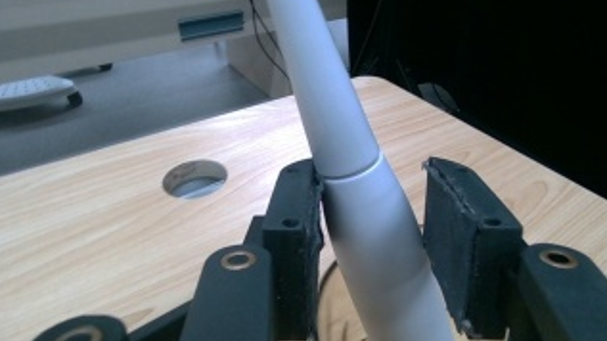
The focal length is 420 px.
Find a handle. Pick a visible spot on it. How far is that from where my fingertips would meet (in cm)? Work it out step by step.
Where the fingertips would meet: at (367, 198), depth ≈ 11.4 cm
Handle: at (357, 190), depth ≈ 9.6 cm
Forward = object depth − fingertip depth = 9.6 − 11.4 = -1.8 cm
Right of the fingertips ≈ -0.4 cm
Down from the fingertips ≈ -0.3 cm
Straight-line distance = √(forward² + right² + down²) = √((-1.8)² + (-0.4)² + (-0.3)²) = 1.9 cm
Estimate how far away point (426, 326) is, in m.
0.106
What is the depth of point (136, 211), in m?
0.294
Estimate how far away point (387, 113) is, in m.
0.414
